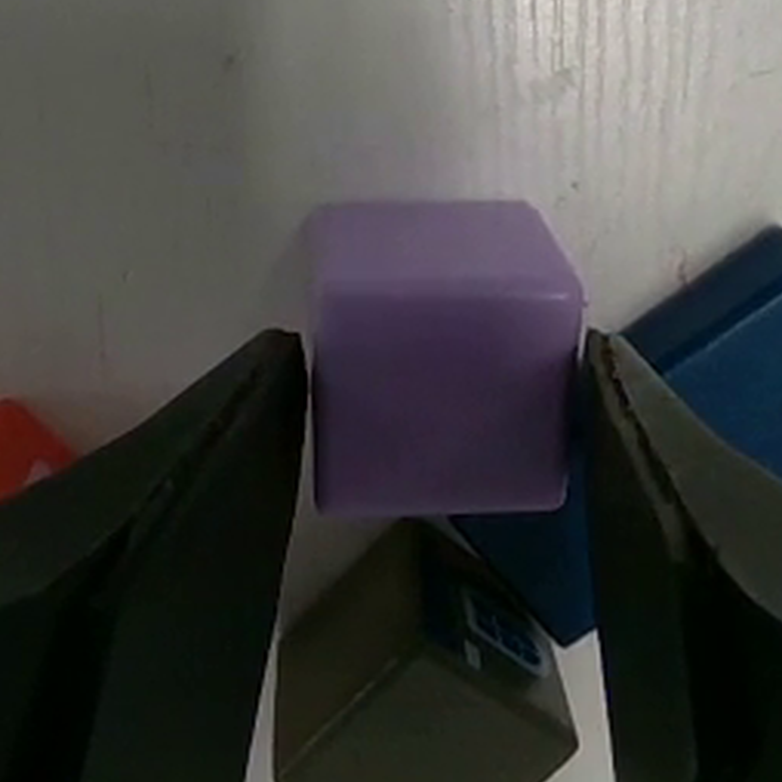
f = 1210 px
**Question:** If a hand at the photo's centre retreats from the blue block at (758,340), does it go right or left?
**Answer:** left

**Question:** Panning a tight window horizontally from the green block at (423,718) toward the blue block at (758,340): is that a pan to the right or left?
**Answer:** right

